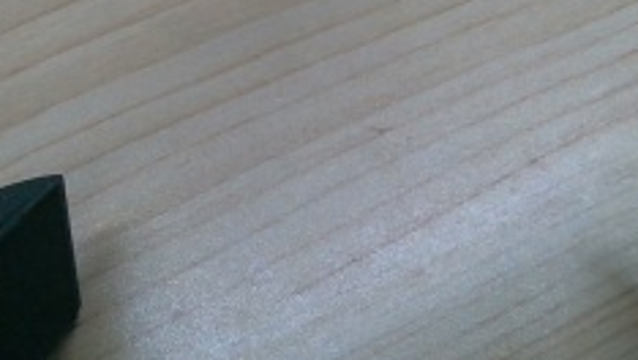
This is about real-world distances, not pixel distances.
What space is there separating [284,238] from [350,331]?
2.4 cm

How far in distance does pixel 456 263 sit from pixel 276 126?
0.170ft

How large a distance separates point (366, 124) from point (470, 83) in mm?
29

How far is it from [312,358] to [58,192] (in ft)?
0.200

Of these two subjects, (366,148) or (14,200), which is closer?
(14,200)

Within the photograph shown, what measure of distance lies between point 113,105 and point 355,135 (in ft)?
0.197

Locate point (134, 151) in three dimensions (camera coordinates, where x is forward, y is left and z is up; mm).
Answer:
(139, 44, 7)

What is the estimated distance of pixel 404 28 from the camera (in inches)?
6.11

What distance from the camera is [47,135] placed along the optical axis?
0.458ft

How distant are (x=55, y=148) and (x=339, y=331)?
0.079 m

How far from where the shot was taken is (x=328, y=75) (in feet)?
0.488

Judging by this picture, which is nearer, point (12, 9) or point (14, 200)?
point (14, 200)

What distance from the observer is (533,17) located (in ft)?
0.518

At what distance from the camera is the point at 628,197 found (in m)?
0.138

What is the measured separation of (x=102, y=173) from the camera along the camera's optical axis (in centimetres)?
13.6

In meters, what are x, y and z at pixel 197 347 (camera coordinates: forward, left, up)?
(0.122, 0.025, -0.034)

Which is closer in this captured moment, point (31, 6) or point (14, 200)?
point (14, 200)

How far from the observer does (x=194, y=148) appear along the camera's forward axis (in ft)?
0.458

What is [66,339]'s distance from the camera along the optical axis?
0.121m

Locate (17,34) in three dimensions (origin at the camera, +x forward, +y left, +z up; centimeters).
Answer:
(15.1, 7.9, 3.8)

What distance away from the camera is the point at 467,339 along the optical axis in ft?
0.407
